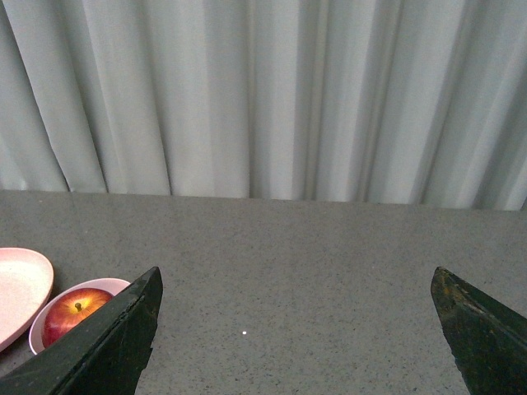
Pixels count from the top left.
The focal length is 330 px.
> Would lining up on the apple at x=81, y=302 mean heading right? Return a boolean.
false
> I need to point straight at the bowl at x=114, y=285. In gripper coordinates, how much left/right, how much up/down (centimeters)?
left 21 cm; down 24 cm
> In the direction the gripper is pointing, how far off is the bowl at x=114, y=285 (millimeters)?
roughly 240 mm
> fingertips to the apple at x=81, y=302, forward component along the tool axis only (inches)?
roughly 7 in
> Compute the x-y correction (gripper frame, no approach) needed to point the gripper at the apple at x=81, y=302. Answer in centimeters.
left 22 cm; down 22 cm
